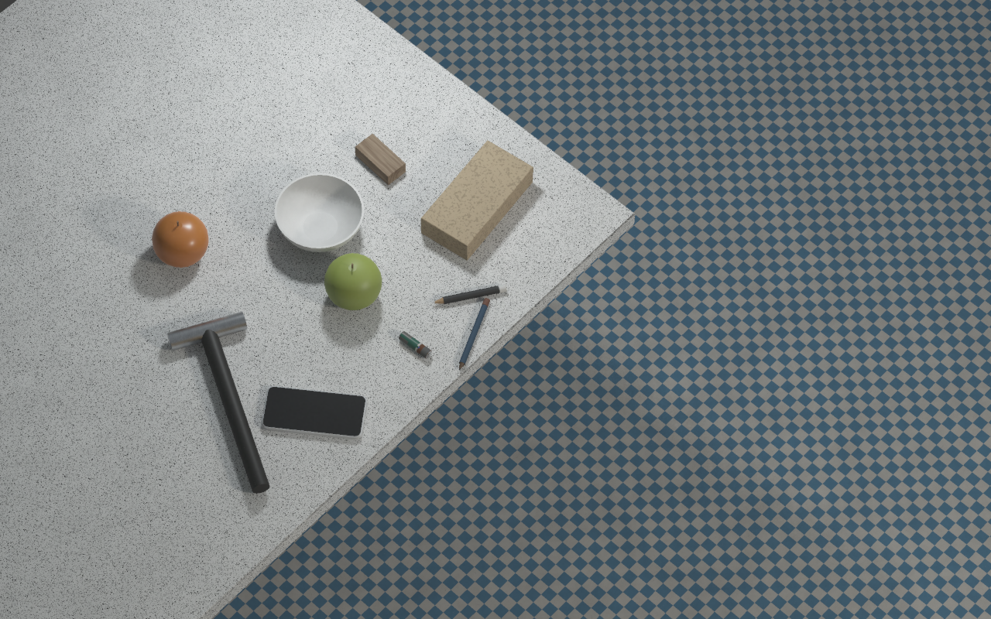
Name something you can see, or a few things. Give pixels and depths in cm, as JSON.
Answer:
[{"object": "hammer", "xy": [226, 387], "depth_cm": 381.4}, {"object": "pen", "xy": [474, 333], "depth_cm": 388.5}]

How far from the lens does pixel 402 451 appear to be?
454.3 centimetres

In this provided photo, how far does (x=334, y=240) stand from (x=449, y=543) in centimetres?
70.6

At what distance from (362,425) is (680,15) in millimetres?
1490

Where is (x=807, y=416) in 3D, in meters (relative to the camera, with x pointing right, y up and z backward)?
(0.522, -0.180, -4.591)

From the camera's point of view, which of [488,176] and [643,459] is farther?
[643,459]

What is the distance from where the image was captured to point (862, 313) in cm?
469.6

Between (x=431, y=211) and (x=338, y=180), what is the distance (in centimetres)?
14.4

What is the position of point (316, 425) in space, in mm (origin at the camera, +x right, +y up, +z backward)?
(-249, -161, -3805)

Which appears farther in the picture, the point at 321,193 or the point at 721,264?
the point at 721,264

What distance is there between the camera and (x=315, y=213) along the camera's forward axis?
157.03 inches

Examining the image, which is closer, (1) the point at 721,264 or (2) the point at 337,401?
(2) the point at 337,401

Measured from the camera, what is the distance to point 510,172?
3.987m

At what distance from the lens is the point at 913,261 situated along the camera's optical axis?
15.591 feet

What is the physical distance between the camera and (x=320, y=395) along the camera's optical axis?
3.829 meters

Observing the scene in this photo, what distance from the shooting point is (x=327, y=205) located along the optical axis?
3.994 metres

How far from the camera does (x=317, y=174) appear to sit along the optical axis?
3.973 metres
